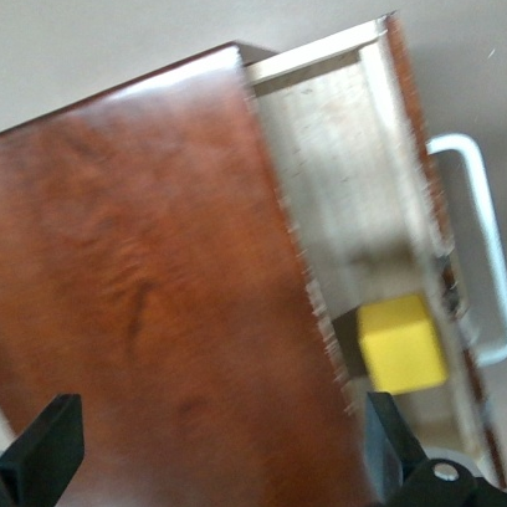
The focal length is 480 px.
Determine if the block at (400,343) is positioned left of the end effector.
No

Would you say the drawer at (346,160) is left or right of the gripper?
right

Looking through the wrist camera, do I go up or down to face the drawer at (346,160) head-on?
up

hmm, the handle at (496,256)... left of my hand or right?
right

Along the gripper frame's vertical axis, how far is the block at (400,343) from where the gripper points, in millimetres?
down 28

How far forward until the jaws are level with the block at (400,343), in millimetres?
155

